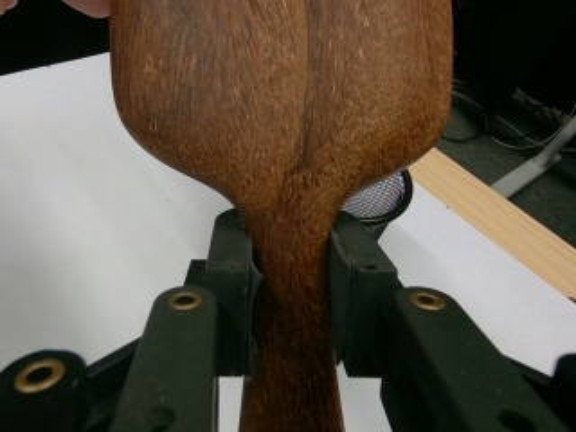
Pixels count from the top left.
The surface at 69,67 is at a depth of 43cm.
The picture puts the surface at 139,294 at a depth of 28cm.
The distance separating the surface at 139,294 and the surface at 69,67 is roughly 31cm.
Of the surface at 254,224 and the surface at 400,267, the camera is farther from the surface at 400,267.
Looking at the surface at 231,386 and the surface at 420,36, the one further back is the surface at 231,386.
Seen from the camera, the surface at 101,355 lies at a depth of 25cm.
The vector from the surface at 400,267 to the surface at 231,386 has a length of 17cm.
